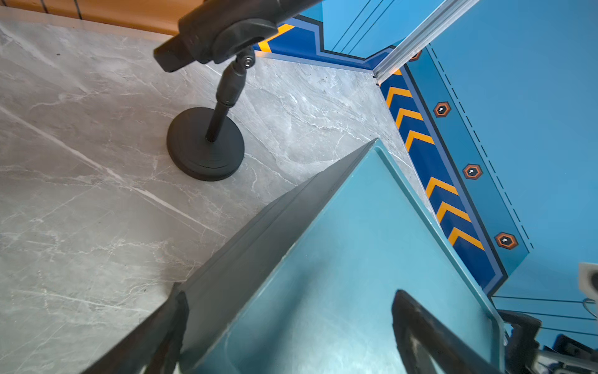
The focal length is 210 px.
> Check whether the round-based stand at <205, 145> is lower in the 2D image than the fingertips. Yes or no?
no
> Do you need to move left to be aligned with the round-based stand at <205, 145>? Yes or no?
yes
